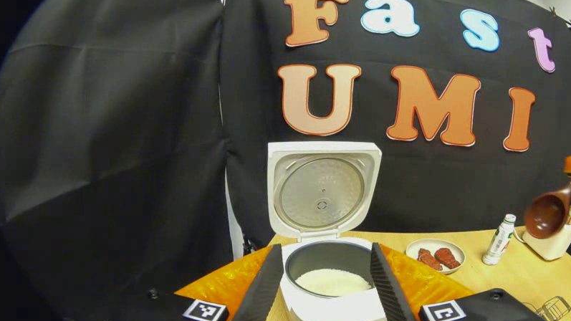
<question>Give the depth of the point at column 173, row 157 relative to the camera.</question>
<answer>72.2 cm</answer>
<question>Is the point at column 243, row 39 more remote from the camera than the point at column 178, row 55?</question>
<answer>yes</answer>
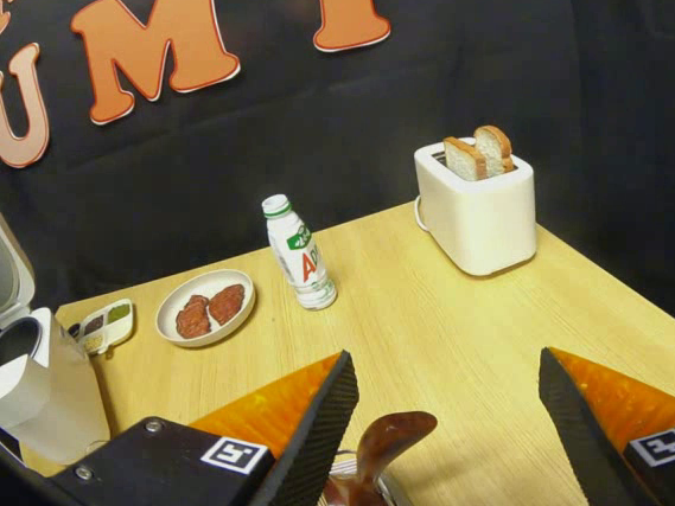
<question>Give the depth of the point at column 352, row 431 relative to the camera.</question>
<answer>36.4 cm</answer>
<question>Is the point at column 418, row 472 more remote from the camera than the point at column 406, row 89?</question>
<answer>no</answer>
